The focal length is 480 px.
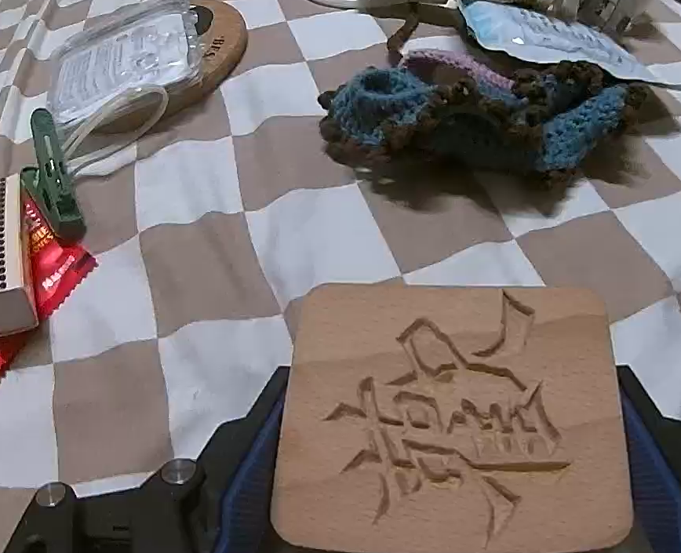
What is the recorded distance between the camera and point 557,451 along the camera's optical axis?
86 millimetres

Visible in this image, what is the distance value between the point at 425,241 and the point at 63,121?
15.3 cm

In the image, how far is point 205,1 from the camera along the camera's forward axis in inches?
8.63

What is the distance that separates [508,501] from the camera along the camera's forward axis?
83 millimetres

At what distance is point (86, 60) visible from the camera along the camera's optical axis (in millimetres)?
189

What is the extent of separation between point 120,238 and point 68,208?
0.026 meters

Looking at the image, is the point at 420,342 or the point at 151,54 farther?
the point at 151,54

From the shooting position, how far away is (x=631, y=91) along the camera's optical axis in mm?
141

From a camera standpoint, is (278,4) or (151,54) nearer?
(151,54)

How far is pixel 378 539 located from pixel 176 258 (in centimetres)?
10.3

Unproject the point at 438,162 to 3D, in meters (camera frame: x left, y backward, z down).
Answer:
(-0.033, -0.160, -0.039)

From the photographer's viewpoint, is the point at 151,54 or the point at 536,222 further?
the point at 151,54

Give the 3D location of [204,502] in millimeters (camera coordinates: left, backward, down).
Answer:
(26, -78, 40)

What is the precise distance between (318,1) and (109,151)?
13.0cm

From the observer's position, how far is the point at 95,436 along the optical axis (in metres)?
0.118

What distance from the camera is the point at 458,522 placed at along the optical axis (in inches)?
3.28

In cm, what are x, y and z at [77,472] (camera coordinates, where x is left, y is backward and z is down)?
(7.6, -11.2, 5.4)

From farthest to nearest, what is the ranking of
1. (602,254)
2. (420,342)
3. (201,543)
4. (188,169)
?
(188,169)
(602,254)
(420,342)
(201,543)

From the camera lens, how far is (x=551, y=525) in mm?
78

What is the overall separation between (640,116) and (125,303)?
0.211 metres

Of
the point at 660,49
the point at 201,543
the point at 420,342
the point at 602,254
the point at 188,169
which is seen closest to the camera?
the point at 201,543

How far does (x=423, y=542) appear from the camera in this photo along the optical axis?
82 millimetres

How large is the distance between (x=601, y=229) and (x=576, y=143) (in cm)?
3.1
